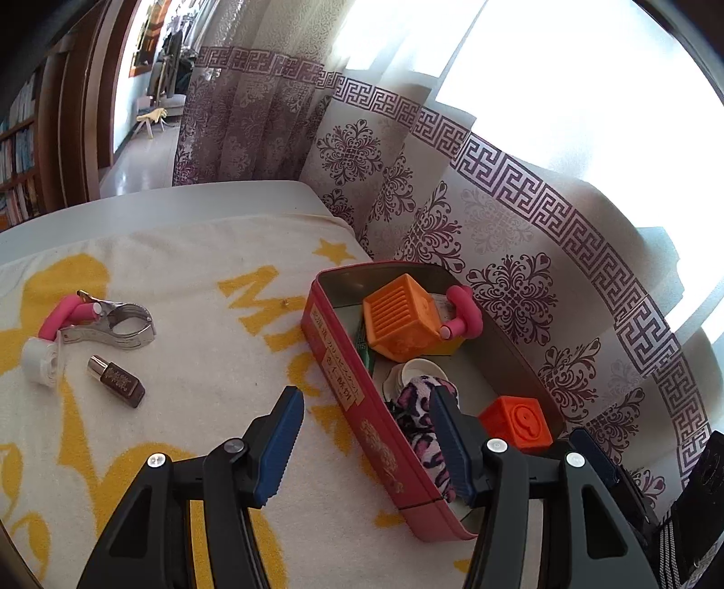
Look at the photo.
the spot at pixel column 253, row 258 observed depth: 30.2 cm.
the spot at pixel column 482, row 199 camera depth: 25.3 cm.
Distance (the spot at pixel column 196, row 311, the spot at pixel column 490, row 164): 32.1 cm.
